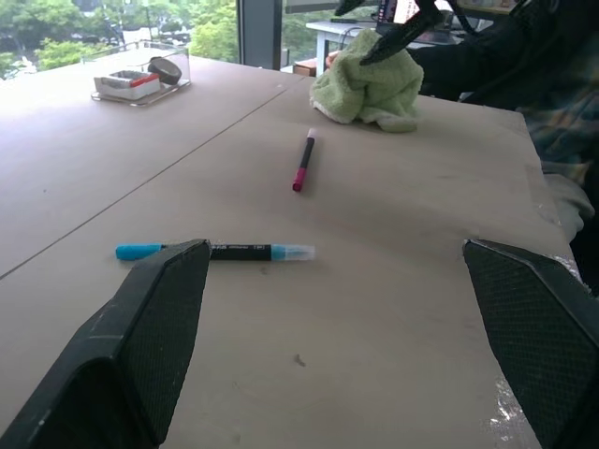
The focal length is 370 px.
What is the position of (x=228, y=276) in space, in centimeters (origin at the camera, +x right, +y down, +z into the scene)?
(-4.9, 3.4, 25.4)

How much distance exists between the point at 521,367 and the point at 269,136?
0.42 m

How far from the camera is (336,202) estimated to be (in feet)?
1.12

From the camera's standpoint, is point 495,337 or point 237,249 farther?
point 237,249

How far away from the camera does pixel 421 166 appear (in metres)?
0.41

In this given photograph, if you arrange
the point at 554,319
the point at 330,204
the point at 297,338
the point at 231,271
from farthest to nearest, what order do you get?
the point at 330,204 > the point at 231,271 > the point at 297,338 > the point at 554,319

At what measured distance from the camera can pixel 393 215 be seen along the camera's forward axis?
0.33 m

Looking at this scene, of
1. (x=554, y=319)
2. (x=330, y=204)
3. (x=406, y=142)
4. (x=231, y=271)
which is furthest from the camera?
(x=406, y=142)

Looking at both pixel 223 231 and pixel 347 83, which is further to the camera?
pixel 347 83

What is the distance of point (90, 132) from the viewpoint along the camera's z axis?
0.44 meters

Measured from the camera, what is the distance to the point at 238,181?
0.36 metres

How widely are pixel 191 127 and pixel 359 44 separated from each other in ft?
0.81

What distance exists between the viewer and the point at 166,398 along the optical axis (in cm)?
7.0

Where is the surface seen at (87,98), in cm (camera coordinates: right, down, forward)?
(-31.4, -19.0, 54.3)

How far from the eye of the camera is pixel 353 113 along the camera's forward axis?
1.629 feet

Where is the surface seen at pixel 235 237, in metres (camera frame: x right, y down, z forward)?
(-0.050, 0.008, 0.291)

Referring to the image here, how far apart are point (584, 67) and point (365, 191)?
69.6 centimetres

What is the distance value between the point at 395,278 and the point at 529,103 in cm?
75.1

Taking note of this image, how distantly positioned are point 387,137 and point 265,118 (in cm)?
16.7

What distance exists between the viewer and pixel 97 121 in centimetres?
47.7

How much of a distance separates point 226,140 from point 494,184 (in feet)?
1.00

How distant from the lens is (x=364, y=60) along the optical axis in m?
0.47

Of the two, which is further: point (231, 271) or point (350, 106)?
point (350, 106)
